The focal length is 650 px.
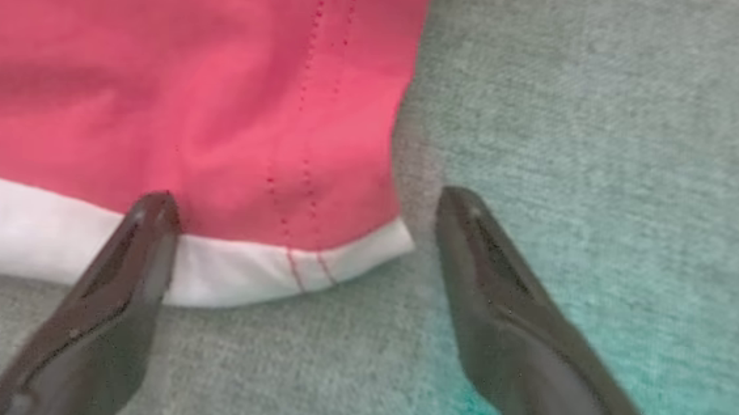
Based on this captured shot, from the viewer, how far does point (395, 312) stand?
4.09 inches

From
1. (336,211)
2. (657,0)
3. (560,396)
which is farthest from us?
(657,0)

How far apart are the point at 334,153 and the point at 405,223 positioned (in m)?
0.020

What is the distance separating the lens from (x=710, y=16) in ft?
0.411

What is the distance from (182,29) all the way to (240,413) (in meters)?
0.061

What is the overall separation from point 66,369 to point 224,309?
1.33 inches

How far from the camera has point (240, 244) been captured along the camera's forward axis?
99 millimetres

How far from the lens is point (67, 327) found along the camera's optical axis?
0.076 meters

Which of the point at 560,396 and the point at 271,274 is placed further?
the point at 271,274

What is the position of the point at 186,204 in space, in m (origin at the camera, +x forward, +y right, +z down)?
(0.100, -0.029, 0.000)

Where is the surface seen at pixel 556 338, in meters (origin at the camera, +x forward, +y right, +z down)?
(0.080, 0.022, 0.015)

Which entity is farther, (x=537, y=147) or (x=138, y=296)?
(x=537, y=147)

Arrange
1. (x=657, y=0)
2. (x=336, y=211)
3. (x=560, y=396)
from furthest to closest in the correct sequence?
(x=657, y=0)
(x=336, y=211)
(x=560, y=396)

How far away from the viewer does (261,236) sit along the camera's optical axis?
0.323 ft

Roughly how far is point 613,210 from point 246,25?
0.067 m

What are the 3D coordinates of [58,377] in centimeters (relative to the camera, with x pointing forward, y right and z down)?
(7.0, -3.5, 1.9)

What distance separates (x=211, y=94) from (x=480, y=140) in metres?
0.047

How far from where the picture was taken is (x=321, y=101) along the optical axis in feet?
0.327

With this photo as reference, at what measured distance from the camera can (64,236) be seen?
0.327ft

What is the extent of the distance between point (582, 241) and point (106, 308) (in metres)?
0.073

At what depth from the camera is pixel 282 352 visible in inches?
3.99

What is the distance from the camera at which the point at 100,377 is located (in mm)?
74

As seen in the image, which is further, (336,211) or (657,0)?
(657,0)
